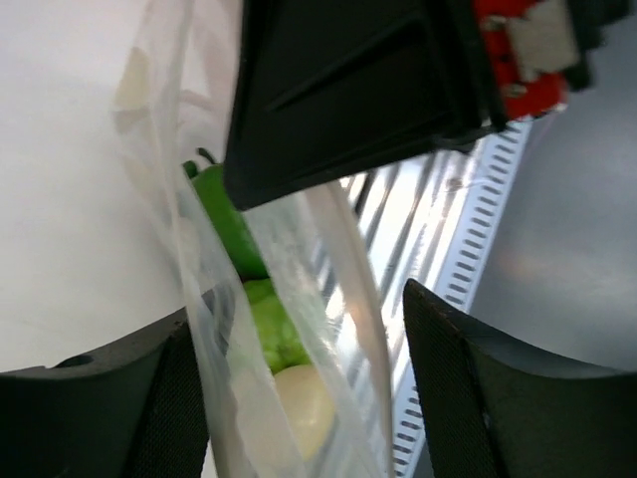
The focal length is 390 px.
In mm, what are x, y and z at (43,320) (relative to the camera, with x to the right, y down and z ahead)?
(-233, 65, 321)

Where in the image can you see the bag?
(249,329)

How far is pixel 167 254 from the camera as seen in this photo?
1.103ft

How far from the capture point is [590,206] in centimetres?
38.9

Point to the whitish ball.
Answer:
(304, 408)

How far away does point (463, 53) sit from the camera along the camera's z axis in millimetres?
64

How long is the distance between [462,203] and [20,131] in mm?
397

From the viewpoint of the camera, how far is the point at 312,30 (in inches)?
3.34

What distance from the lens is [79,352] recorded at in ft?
1.061

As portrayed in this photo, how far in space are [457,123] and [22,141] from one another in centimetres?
38.4

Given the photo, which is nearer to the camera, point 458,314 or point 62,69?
point 458,314

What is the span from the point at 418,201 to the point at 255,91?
0.934 feet

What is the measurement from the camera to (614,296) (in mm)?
387

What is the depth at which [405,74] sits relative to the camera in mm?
74

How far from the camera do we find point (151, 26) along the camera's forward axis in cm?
34.7

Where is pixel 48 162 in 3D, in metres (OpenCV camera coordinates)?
(-0.234, -0.068, 0.328)

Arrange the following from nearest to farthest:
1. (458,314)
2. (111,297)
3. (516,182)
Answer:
(458,314) < (111,297) < (516,182)

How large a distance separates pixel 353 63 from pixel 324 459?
1.144 feet

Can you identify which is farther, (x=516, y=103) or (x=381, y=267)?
(x=381, y=267)
